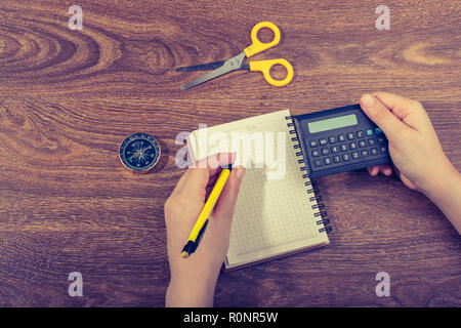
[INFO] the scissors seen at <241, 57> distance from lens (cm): 65
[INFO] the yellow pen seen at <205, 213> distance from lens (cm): 55
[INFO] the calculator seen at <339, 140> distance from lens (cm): 62
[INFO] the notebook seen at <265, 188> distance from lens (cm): 63
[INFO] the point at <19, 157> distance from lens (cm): 64
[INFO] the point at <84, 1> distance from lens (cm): 66
